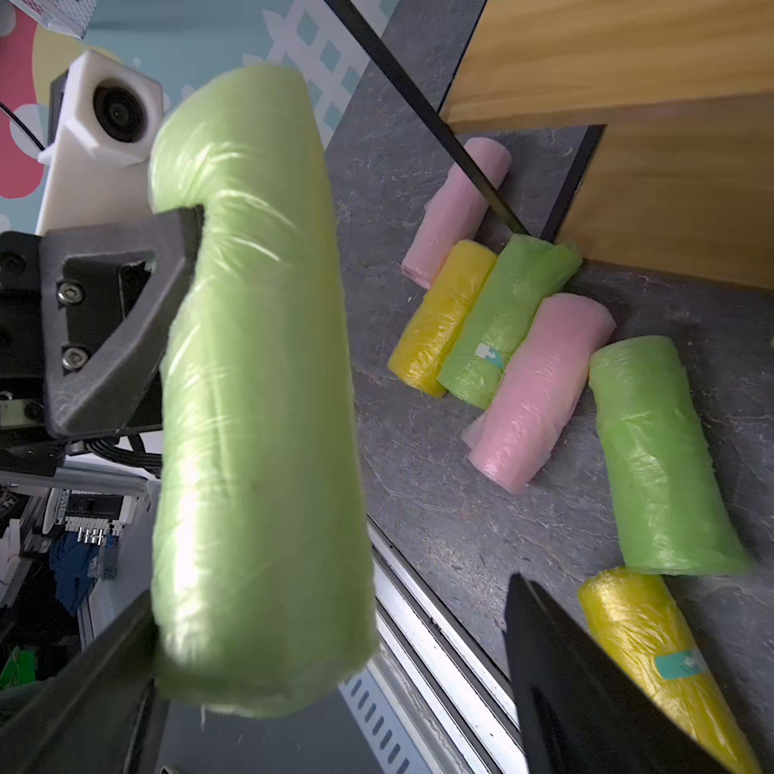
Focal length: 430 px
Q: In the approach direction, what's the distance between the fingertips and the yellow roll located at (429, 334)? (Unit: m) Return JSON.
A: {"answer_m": 0.310}
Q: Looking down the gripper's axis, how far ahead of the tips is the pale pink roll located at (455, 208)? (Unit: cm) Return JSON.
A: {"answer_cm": 37.8}
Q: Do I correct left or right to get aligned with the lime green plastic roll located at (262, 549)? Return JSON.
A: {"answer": "left"}
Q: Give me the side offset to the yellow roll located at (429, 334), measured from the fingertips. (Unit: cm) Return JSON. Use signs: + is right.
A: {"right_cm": 8.3}
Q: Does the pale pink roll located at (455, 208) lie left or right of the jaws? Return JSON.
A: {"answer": "right"}
